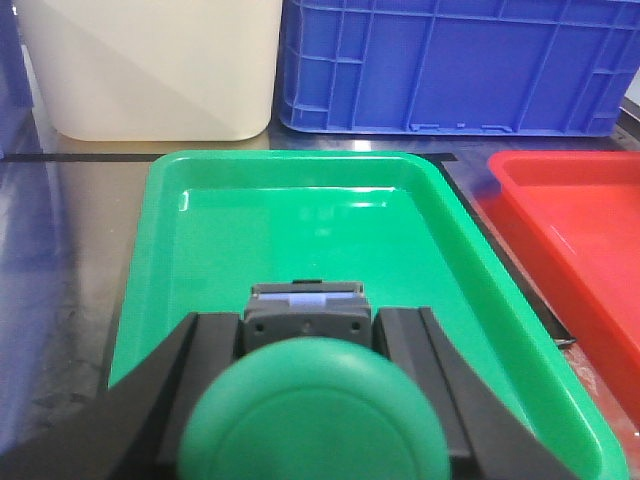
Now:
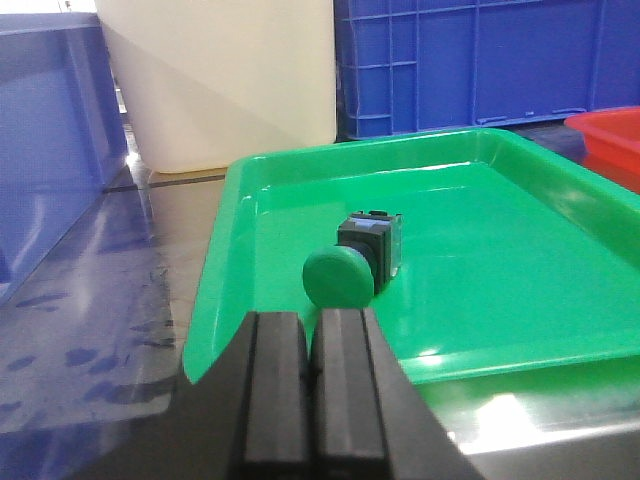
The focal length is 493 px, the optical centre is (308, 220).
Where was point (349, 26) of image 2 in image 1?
[299, 11]
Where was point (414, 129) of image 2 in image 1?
[349, 127]
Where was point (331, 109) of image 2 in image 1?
[267, 96]
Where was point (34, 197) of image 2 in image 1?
out of view
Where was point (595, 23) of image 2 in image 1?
[543, 50]
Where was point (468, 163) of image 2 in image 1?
[392, 189]
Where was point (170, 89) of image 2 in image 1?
[87, 58]
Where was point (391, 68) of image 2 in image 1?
[336, 64]
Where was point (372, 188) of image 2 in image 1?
[296, 211]
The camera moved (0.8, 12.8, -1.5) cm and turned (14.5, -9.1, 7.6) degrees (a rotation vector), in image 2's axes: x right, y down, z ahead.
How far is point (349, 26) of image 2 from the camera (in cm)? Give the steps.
Match in image 1: (299, 11)
Lens distortion: small
Corrected for the turn = (299, 11) rotated by (-14.5, 9.1, -7.6) degrees = (358, 143)
Disparity in y = 143 - 26 = 117 px
Pixels from centre = 143 - 220 = -77 px
Depth = (focal length × move down - pixels from centre × move ahead) / disparity = (493 × 12.8 - (-77) × (-1.5)) / 117 = (6310.4 - 115.5) / 117 = 6194.9 / 117 = 52.9 cm
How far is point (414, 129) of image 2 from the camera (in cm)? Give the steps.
Match in image 1: (349, 127)
Lens distortion: small
Corrected for the turn = (349, 127) rotated by (-14.5, 9.1, -7.6) degrees = (424, 242)
Disparity in y = 242 - 129 = 113 px
Pixels from centre = 242 - 220 = 22 px
Depth = (focal length × move down - pixels from centre × move ahead) / disparity = (493 × 12.8 - 22 × (-1.5)) / 113 = (6310.4 - (-33)) / 113 = 6343.4 / 113 = 56.1 cm
